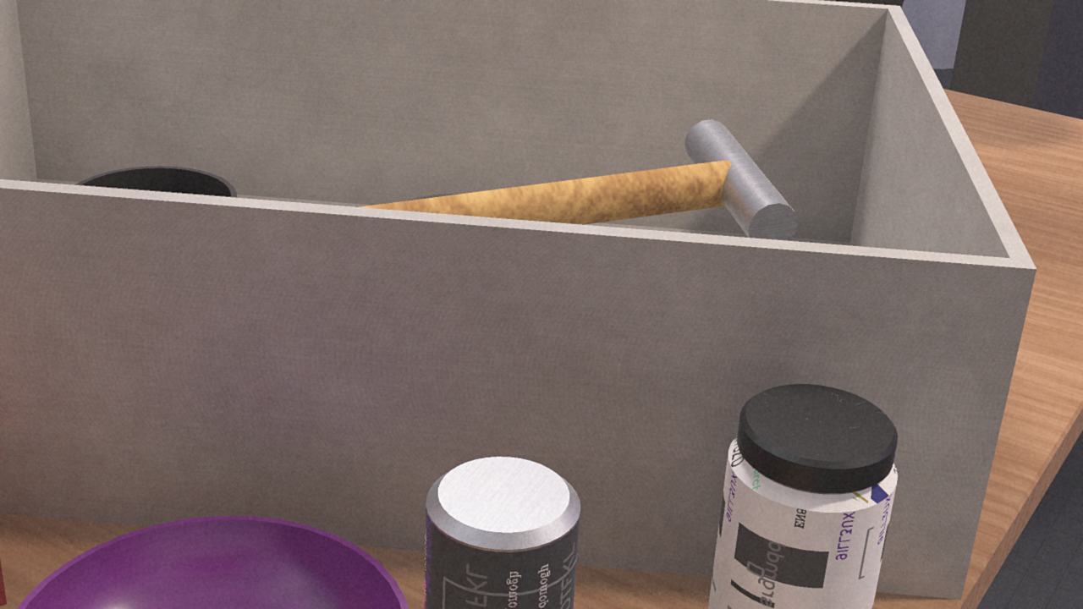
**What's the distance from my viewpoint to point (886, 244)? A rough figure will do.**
roughly 0.88 m

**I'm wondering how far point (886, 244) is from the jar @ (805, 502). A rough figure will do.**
roughly 0.36 m

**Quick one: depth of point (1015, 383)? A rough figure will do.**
roughly 0.86 m

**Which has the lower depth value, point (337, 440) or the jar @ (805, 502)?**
the jar @ (805, 502)

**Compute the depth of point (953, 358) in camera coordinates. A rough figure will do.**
roughly 0.62 m

